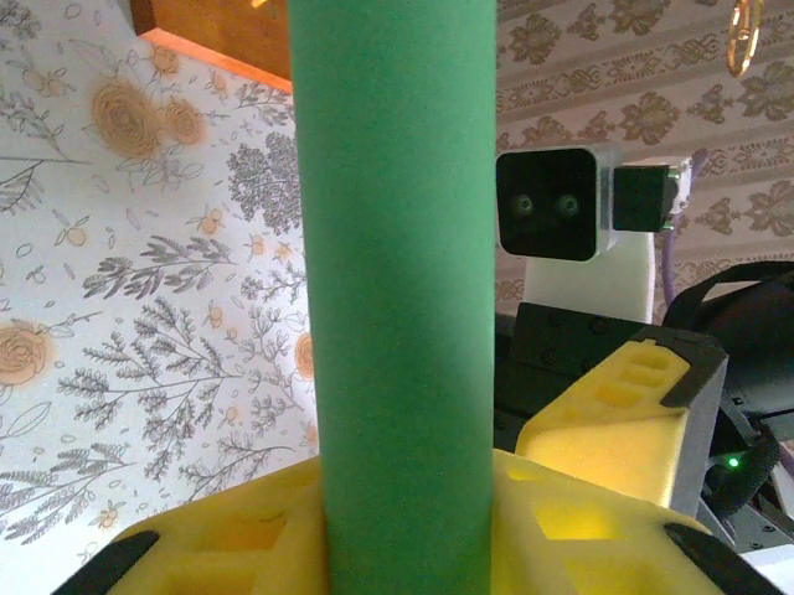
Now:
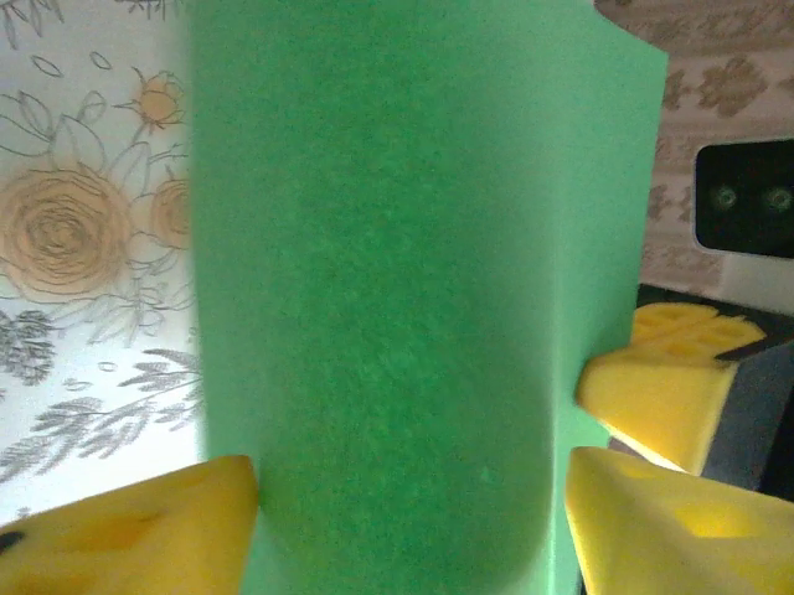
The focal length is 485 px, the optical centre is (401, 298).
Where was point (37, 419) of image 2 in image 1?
out of view
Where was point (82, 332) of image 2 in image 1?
out of view
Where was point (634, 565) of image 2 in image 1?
on the gripper
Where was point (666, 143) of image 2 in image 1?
hidden
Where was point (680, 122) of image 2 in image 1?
hidden
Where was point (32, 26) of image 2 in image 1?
out of view
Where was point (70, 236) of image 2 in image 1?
out of view
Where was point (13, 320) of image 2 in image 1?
out of view
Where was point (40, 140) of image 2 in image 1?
out of view
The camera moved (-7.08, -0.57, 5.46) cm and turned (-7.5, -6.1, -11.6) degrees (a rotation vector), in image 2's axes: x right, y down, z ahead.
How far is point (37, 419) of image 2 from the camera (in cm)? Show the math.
Match in image 1: out of view, so can't triangulate
Estimated depth ~ 15.0 cm
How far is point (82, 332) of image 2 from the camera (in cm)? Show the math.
Match in image 1: out of view, so can't triangulate
Estimated depth ~ 15.7 cm
